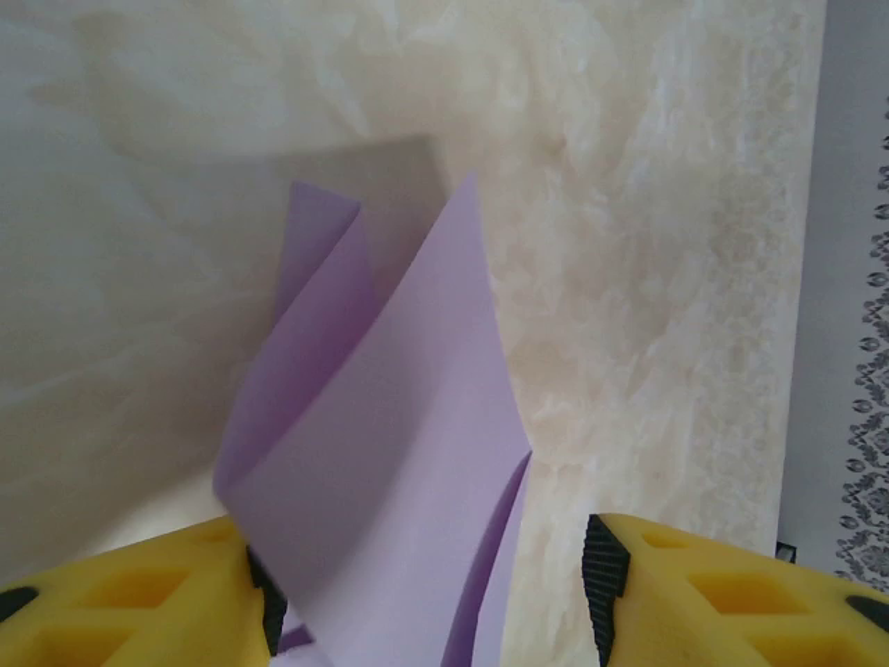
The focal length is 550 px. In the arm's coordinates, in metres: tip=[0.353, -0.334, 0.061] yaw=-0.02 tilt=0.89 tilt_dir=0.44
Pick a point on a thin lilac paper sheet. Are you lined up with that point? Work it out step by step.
Thin lilac paper sheet: pixel (368, 389)
Where the gripper would land if it went straight down: (297, 476)
Gap right in the picture ~ 0.015 m
Gap up in the picture ~ 0.019 m
Picture right, in the arm's axes = (cos(yaw), sin(yaw)) = (cos(-0.02), sin(-0.02)) = (1.000, -0.020)
Picture up, in the arm's axes = (-sin(yaw), cos(yaw)) = (0.020, 1.000)
Move = gap right * picture right + gap up * picture up = 0.015 * (1.000, -0.020) + 0.019 * (0.020, 1.000) = (0.015, 0.019) m
Target = tip + move = (0.353, -0.334) + (0.015, 0.019) = (0.368, -0.315) m
Length of the move = sqrt(0.015**2 + 0.019**2) = 0.024 m
Lined up (within 0.02 m)? 0.024 >= 0.02, so no
